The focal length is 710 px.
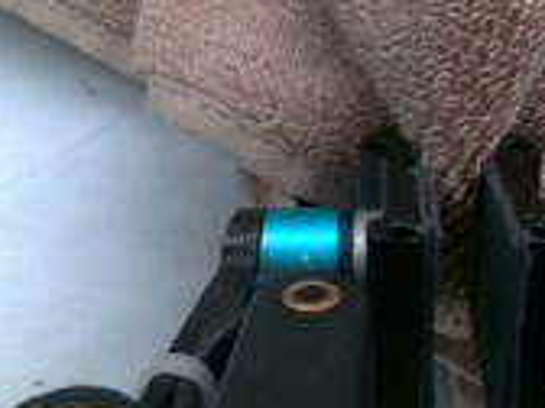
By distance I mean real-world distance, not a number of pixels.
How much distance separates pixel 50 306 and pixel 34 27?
0.07m

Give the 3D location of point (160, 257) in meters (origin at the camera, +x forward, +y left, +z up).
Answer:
(0.151, 0.022, -0.011)

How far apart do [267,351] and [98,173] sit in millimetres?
103

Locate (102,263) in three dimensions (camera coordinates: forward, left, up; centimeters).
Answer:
(15.1, 3.4, -1.2)

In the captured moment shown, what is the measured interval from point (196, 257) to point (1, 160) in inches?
1.89

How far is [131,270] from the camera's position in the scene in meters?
0.15

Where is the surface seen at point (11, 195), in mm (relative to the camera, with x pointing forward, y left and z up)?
(157, 54, 2)

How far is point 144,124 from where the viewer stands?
0.539 ft

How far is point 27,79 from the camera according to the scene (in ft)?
0.56

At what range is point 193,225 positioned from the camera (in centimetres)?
15.4

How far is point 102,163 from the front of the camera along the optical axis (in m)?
0.16

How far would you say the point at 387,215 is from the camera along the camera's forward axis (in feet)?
0.27

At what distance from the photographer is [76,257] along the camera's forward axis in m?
0.15

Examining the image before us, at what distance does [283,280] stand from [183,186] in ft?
0.28

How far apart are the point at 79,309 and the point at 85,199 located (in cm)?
2.4

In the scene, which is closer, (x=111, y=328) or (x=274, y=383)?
(x=274, y=383)

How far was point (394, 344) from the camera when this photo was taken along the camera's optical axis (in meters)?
0.08

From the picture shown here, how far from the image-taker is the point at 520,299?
7.6cm
